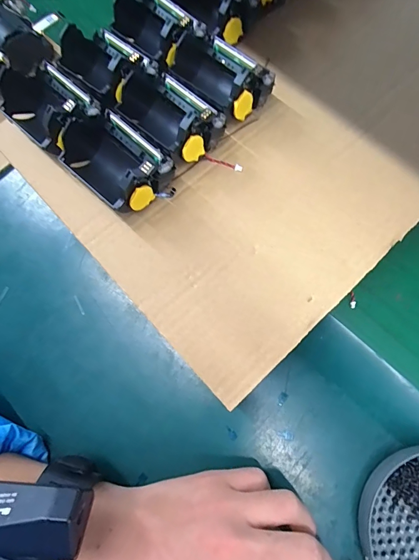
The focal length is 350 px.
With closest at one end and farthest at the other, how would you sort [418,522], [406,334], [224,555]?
1. [224,555]
2. [418,522]
3. [406,334]

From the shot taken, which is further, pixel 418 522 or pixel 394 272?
pixel 394 272

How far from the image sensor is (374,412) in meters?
0.276

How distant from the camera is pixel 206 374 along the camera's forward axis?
0.232 meters

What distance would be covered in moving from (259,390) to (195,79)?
0.266 m

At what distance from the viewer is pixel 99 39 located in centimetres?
29.0

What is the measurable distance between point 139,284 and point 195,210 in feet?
0.232

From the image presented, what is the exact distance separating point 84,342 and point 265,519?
0.615 feet

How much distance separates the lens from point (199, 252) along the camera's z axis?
256 millimetres

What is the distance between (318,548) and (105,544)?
0.128 metres

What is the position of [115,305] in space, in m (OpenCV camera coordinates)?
(-0.081, 0.022, 0.302)

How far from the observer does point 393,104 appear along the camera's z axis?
29.9 centimetres

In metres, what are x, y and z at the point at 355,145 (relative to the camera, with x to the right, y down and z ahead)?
(0.119, -0.109, 0.285)

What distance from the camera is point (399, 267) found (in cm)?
31.0

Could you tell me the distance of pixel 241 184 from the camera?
27.5cm

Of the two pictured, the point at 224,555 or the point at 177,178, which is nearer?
the point at 224,555

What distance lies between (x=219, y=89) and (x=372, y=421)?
0.976ft

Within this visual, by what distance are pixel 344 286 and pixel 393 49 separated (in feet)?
0.747

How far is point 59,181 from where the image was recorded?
0.887 feet

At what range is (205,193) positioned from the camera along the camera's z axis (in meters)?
0.273

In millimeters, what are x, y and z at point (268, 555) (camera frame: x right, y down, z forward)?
(34, 161, 204)

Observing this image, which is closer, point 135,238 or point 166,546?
point 166,546

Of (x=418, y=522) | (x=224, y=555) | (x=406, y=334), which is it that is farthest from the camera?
(x=406, y=334)
